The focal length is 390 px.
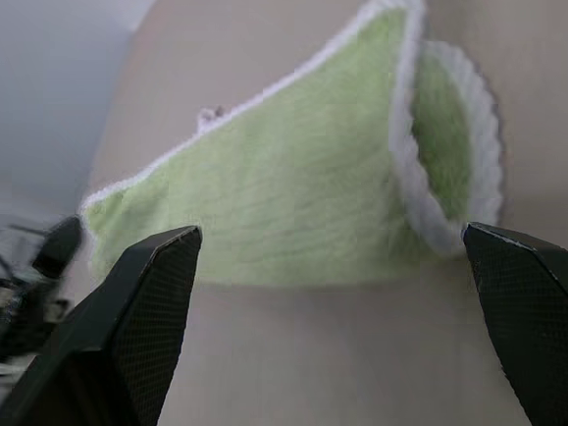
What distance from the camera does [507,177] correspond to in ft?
0.37

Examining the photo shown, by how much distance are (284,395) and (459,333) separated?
0.275ft

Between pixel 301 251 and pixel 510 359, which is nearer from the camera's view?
pixel 510 359

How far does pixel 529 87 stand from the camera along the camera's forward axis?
0.378 ft

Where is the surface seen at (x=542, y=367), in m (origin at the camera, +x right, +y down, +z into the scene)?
(0.047, 0.028, 0.068)

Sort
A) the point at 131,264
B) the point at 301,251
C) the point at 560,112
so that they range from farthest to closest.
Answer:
the point at 301,251 → the point at 560,112 → the point at 131,264

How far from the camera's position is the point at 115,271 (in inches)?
2.74

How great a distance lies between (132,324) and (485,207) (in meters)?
0.10

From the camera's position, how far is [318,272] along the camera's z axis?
0.15 metres

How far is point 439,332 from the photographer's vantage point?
116 millimetres

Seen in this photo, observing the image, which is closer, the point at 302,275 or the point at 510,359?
the point at 510,359

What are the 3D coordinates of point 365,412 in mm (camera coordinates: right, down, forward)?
(28, 68, 131)

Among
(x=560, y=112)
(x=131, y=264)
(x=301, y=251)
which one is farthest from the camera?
(x=301, y=251)

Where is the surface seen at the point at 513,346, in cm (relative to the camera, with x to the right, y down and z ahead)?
(4.6, 2.7, 7.6)

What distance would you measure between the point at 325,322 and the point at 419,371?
42 millimetres

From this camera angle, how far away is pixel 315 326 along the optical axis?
0.513ft

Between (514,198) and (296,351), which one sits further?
(296,351)

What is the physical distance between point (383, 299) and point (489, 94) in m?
0.07

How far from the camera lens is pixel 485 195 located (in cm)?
11.4

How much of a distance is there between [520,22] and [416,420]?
0.13 metres

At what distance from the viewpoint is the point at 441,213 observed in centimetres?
11.7

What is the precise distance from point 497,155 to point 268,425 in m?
0.14

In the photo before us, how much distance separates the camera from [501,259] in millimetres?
81
